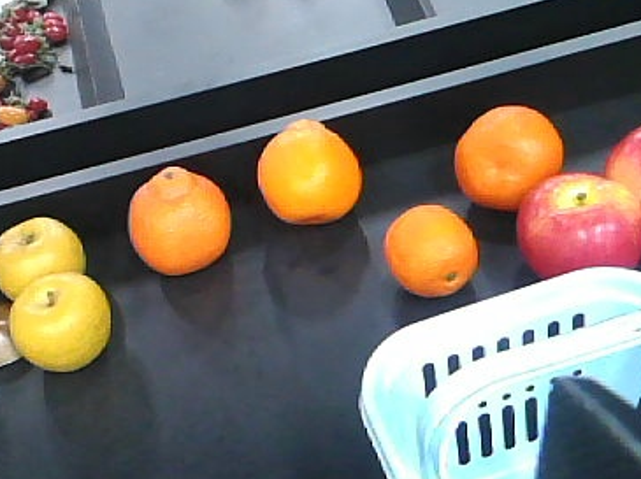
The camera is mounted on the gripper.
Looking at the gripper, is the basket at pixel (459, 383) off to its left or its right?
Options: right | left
right
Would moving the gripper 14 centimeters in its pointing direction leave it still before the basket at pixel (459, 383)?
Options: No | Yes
Yes
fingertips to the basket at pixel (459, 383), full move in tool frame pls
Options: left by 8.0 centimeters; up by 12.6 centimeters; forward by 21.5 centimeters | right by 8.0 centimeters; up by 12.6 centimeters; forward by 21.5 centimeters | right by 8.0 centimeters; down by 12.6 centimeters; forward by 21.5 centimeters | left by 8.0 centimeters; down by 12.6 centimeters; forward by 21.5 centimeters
right by 8.0 centimeters; down by 12.6 centimeters; forward by 21.5 centimeters
